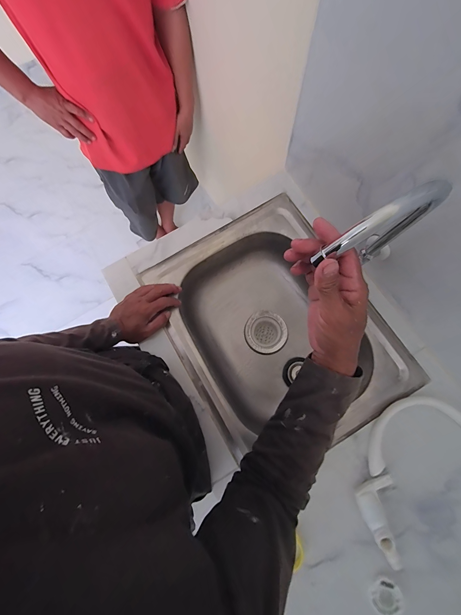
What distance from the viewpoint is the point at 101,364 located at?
0.332 meters

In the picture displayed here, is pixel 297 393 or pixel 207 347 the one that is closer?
pixel 297 393

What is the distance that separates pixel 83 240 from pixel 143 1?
4.475ft

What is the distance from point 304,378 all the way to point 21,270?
196.1 cm

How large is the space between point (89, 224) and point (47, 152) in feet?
2.266

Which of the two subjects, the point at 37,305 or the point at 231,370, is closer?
the point at 231,370

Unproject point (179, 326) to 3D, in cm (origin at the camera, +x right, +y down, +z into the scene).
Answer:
(-11.1, 4.0, 59.1)

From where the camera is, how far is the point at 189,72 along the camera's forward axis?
2.652 ft

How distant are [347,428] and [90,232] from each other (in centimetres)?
179.4

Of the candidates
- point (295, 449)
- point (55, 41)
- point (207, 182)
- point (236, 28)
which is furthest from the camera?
point (207, 182)

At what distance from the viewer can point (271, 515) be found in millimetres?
321

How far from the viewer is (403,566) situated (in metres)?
0.468

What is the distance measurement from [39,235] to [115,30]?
1483 mm

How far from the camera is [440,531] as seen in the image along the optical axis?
0.481 m

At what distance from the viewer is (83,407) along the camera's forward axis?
10.36 inches

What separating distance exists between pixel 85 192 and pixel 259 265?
5.475ft

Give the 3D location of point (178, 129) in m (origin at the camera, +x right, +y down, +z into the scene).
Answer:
(-0.188, -0.637, 0.941)

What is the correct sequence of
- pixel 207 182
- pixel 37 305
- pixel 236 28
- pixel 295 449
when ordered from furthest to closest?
pixel 37 305 → pixel 207 182 → pixel 236 28 → pixel 295 449

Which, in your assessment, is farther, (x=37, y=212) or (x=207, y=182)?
(x=37, y=212)

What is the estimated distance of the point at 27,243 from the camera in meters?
1.716

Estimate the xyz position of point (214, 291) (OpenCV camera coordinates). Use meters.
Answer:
(-0.043, -0.043, 0.724)

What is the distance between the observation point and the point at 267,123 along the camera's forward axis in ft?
3.491

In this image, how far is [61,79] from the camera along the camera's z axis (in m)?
0.737
